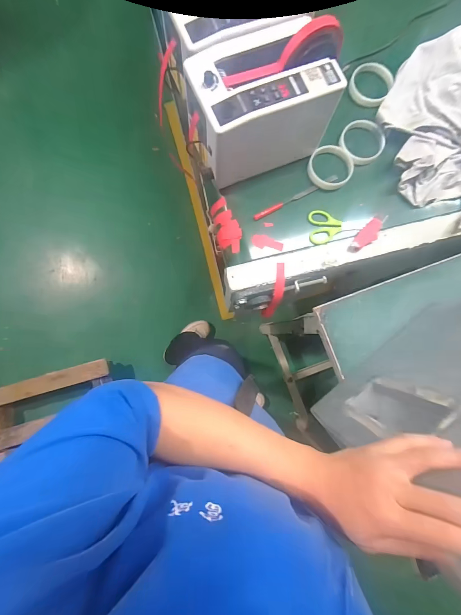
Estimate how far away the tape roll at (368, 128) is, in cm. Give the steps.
Edges: (348, 123), (377, 158)
Physical span parallel to the image plane ≈ 8.6 cm
Apparent span = √((377 − 348)² + (158 − 123)²) = 45 px
Focal length ≈ 280 px
Distance = focal length × physical span / apparent span = 280 × 8.6 / 45 = 53.5 cm
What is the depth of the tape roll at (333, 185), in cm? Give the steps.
Edges: (306, 167), (354, 167)
Physical span parallel to the image plane ≈ 9.1 cm
Apparent span = 354 − 306 = 48 px
Distance = focal length × physical span / apparent span = 280 × 9.1 / 48 = 53.1 cm
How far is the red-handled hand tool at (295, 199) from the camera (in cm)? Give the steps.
Edges: (253, 219), (337, 177)
Physical span parallel to the image plane ≈ 17.8 cm
Apparent span = √((337 − 253)² + (219 − 177)²) = 94 px
Distance = focal length × physical span / apparent span = 280 × 17.8 / 94 = 53.0 cm
